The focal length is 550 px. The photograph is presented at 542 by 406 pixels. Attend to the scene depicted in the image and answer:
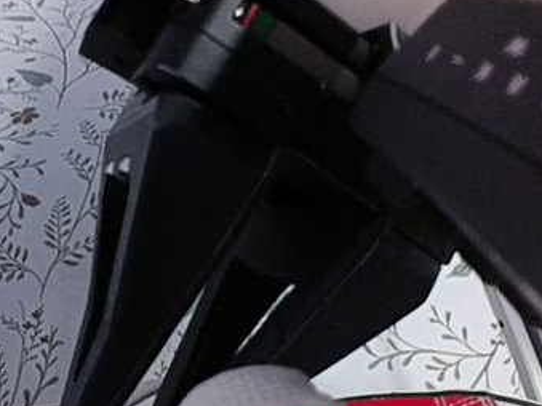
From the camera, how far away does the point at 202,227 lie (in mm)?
92

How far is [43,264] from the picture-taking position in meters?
0.224

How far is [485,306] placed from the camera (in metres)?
0.265

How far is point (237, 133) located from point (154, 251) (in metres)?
0.025

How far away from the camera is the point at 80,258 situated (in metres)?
0.232

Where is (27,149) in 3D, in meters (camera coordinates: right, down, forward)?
(-0.134, -0.032, 0.282)

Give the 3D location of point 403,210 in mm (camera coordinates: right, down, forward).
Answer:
(26, 1, 103)

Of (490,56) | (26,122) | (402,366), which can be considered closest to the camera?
(490,56)

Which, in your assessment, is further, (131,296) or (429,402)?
(429,402)

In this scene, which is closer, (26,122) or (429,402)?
(429,402)

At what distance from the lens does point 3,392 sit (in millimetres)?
175

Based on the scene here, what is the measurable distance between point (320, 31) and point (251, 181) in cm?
3.0

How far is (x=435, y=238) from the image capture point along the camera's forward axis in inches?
4.23

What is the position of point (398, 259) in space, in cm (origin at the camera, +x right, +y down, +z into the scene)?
(2.5, 1.1, 10.5)

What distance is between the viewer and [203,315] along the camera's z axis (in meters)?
0.112

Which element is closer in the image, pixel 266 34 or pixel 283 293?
pixel 266 34

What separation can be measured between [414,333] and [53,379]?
15.9 cm

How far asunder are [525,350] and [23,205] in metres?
0.274

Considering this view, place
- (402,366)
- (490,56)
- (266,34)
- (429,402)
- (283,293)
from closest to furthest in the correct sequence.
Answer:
1. (490,56)
2. (266,34)
3. (283,293)
4. (429,402)
5. (402,366)

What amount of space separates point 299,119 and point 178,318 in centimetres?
4.2

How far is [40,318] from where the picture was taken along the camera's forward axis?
203 mm

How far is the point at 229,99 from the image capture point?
87 mm
